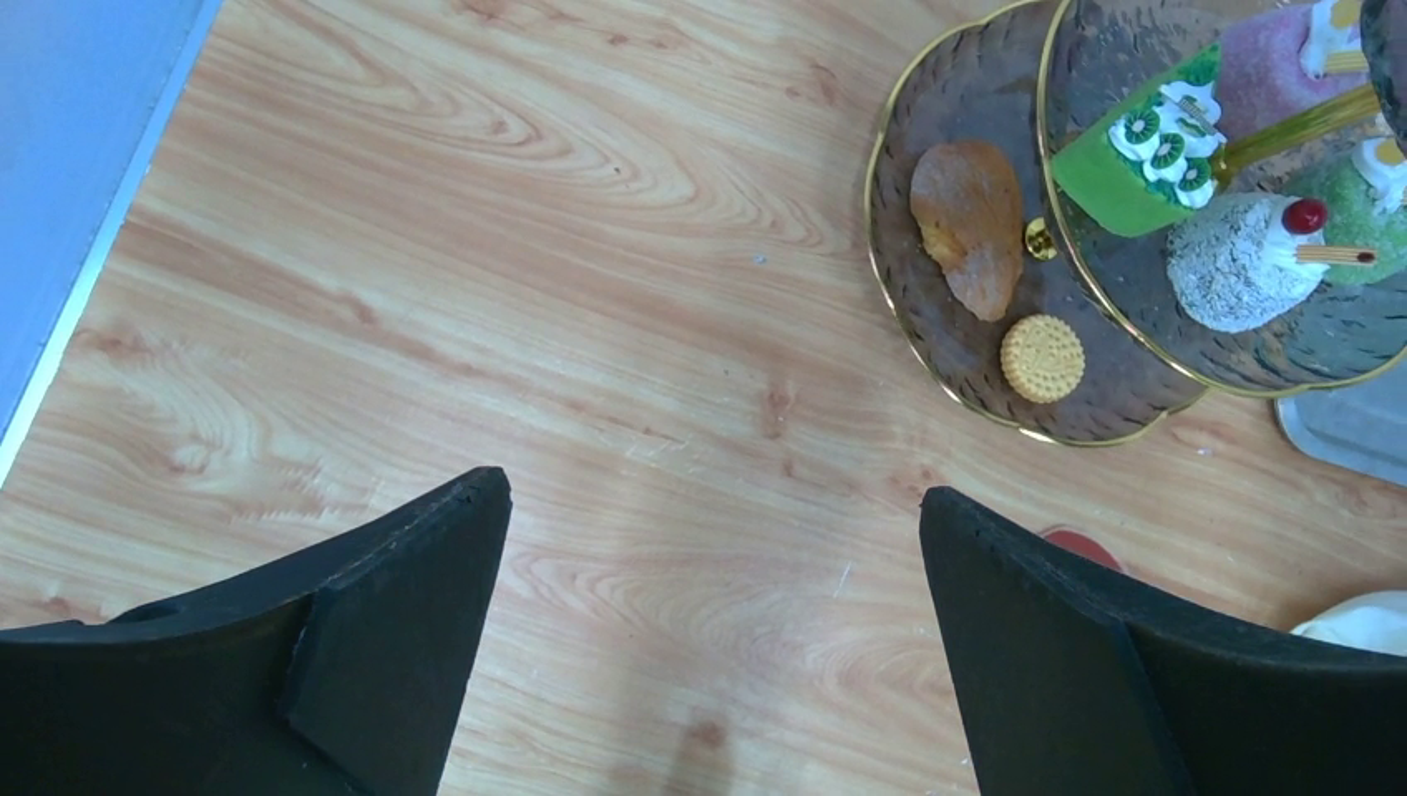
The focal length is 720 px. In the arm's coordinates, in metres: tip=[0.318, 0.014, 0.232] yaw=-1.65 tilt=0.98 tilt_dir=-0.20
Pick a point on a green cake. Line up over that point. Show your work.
Green cake: at (1130, 173)
Going straight down, the gripper lands at: (640, 483)
Error right in the image ≈ 0.164 m
Error up in the image ≈ 0.115 m
Image right, in the arm's axes = (cos(yaw), sin(yaw)) = (cos(-1.65), sin(-1.65)) = (-0.079, -0.997)
Image up, in the arm's axes = (-sin(yaw), cos(yaw)) = (0.997, -0.079)
Move = error right × image right + error up × image up = 0.164 × (-0.079, -0.997) + 0.115 × (0.997, -0.079) = (0.102, -0.173) m
Target = tip + move = (0.318, 0.014) + (0.102, -0.173) = (0.420, -0.159) m
Distance to move = √(0.102² + (-0.173)²) = 0.201 m
Lined up already (within 0.02 m)? 0.201 ≥ 0.02, so no
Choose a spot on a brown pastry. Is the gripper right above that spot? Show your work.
Brown pastry: at (964, 194)
Going straight down, the gripper lands at: (640, 483)
Error right in the image ≈ 0.165 m
Error up in the image ≈ 0.155 m
Image right, in the arm's axes = (cos(yaw), sin(yaw)) = (cos(-1.65), sin(-1.65)) = (-0.079, -0.997)
Image up, in the arm's axes = (-sin(yaw), cos(yaw)) = (0.997, -0.079)
Move = error right × image right + error up × image up = 0.165 × (-0.079, -0.997) + 0.155 × (0.997, -0.079) = (0.142, -0.177) m
Target = tip + move = (0.318, 0.014) + (0.142, -0.177) = (0.460, -0.163) m
Distance to move = √(0.142² + (-0.177)²) = 0.227 m
Lined up (within 0.02 m)? 0.227 ≥ 0.02, so no
